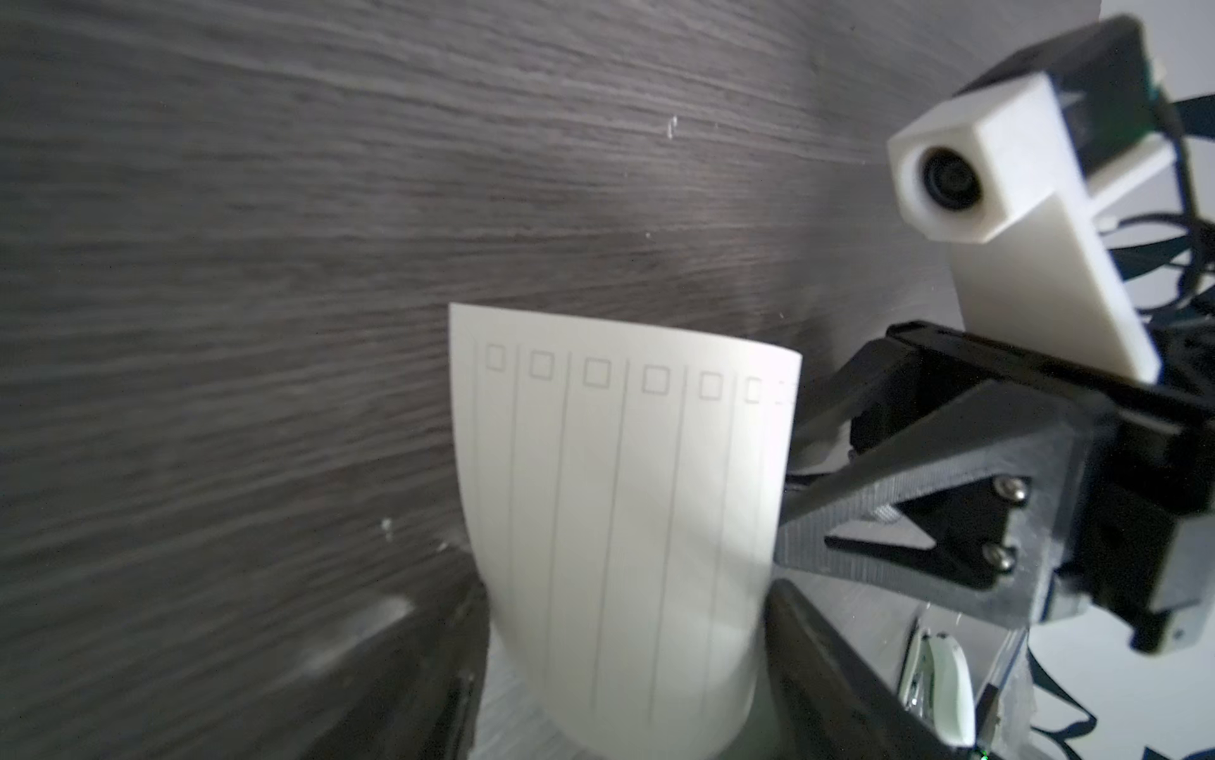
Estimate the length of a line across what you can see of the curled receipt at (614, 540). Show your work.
Real size ≈ 6.6 cm
Edges: (466, 522), (770, 559)
Size in the image = √((770 - 466)² + (559 - 522)²) = 306 px
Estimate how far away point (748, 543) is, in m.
0.088
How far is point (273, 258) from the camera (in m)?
0.068
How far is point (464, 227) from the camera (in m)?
0.084
